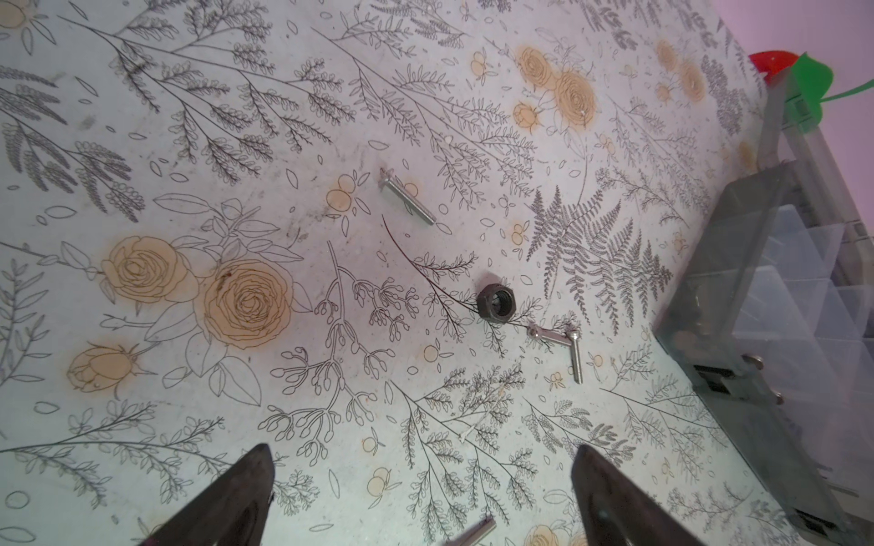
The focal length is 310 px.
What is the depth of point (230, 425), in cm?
13.7
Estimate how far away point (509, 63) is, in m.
0.215
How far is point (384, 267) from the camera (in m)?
0.170
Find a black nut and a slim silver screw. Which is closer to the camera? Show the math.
Black nut: pixel (496, 300), depth ≈ 19.2 cm
Slim silver screw: pixel (389, 180), depth ≈ 16.7 cm
Compare the depths: 16.7 < 19.2
Closer to the camera: slim silver screw
